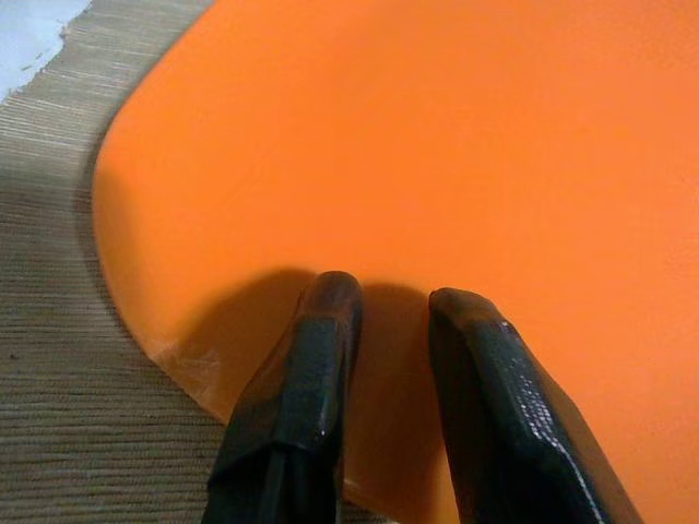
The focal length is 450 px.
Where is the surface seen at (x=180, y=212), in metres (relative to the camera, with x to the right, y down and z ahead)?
(-0.046, -0.014, 0.120)

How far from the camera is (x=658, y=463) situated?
0.303ft

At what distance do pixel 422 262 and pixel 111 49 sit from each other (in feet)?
0.49

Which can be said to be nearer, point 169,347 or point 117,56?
point 169,347

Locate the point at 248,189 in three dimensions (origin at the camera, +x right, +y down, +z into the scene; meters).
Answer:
(-0.029, -0.021, 0.126)

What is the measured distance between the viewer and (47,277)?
0.357 ft

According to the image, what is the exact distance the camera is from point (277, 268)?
0.372 feet

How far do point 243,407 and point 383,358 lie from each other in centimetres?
4.5

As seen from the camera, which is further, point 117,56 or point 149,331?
point 117,56

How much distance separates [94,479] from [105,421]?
0.036 feet

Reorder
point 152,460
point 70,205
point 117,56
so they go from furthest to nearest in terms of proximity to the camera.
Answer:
point 117,56, point 70,205, point 152,460

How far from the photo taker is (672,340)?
0.357ft

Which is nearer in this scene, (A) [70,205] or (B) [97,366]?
(B) [97,366]

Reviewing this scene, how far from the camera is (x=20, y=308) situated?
10.4 cm

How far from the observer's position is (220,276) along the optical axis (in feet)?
0.36

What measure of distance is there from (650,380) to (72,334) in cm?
13.4

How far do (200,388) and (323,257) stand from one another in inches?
1.69

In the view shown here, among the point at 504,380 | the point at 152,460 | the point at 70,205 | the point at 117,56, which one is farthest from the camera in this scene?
the point at 117,56

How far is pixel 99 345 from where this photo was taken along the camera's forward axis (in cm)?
10.1

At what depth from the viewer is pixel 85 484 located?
0.287ft

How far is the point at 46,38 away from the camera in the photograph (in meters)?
0.17

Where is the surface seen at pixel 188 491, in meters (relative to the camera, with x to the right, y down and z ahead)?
(-0.032, 0.045, 0.088)
